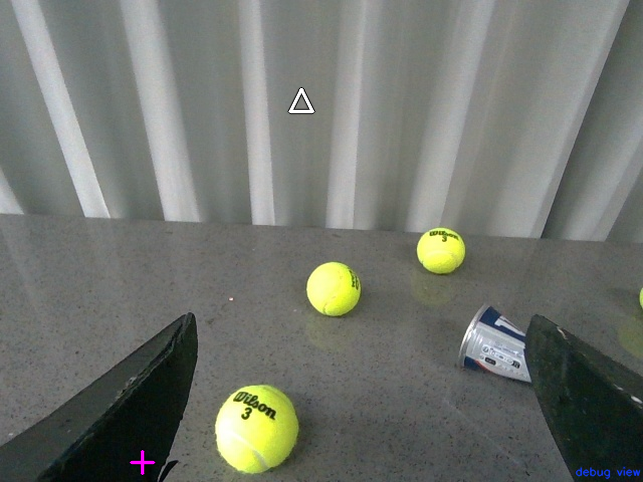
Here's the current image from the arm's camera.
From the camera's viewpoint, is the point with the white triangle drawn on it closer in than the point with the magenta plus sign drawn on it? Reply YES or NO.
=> NO.
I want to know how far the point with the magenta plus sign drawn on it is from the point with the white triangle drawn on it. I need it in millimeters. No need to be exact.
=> 590 mm.
